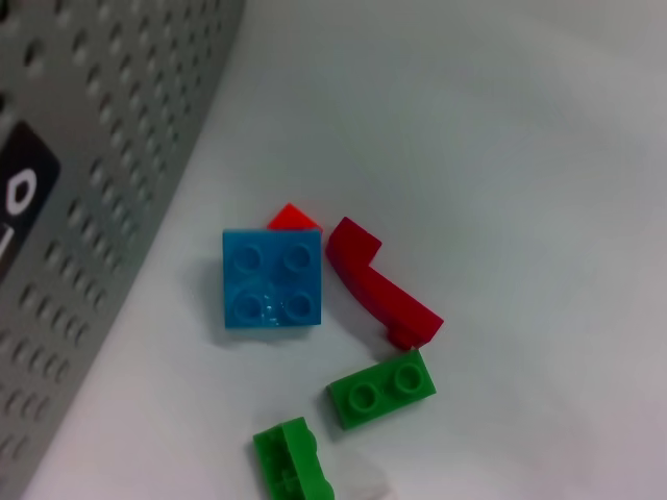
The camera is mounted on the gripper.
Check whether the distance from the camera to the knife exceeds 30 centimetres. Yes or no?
knife not visible
